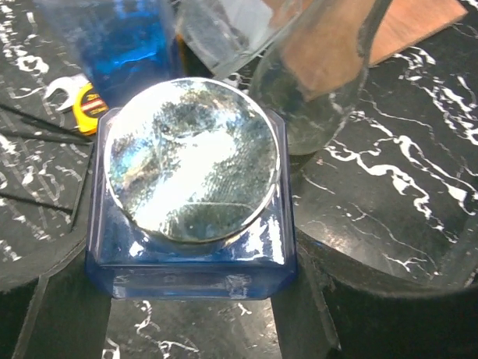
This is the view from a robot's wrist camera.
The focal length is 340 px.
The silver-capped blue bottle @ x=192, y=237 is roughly 5.9 centimeters across.
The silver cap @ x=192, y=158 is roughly 4.5 centimeters across.
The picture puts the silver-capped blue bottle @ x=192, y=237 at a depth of 8.1 centimeters.
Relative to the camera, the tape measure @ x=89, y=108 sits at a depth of 39.0 centimeters.
